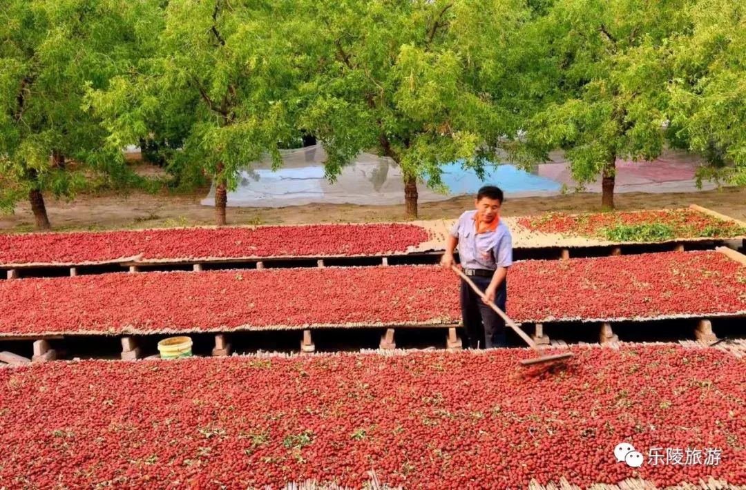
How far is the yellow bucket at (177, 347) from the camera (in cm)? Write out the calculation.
Endpoints: (157, 348), (192, 345)
True span ≈ 35.3 cm
Apparent span = √((192 - 157)² + (348 - 345)²) = 35 px
Focal length ≈ 660 px
Depth = focal length · true span / apparent span = 660 · 35.3 / 35 = 665.7 cm
